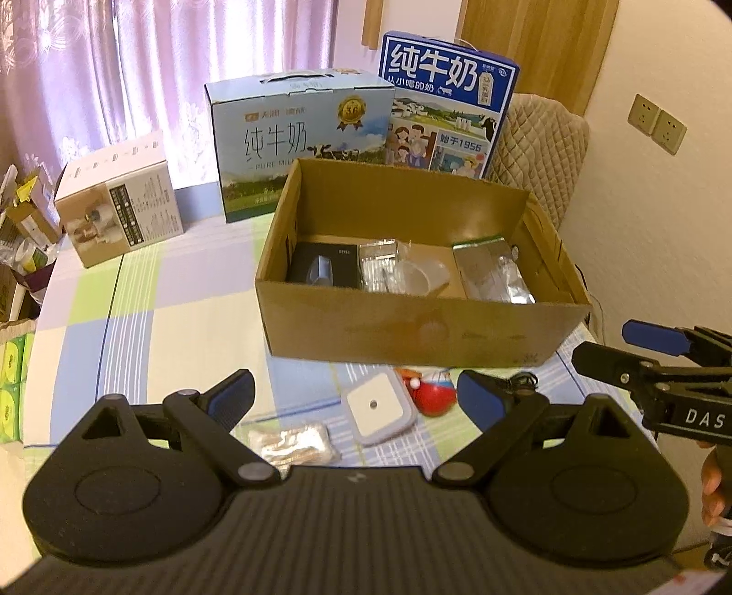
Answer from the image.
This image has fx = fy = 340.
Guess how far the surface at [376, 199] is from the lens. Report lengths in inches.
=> 18.0 in.
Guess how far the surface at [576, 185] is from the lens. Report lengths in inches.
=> 33.3 in.
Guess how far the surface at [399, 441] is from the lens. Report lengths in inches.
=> 12.8 in.
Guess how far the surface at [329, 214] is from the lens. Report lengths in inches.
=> 18.8 in.
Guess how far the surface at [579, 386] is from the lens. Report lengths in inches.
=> 14.8 in.
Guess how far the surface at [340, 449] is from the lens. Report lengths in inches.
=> 12.3 in.
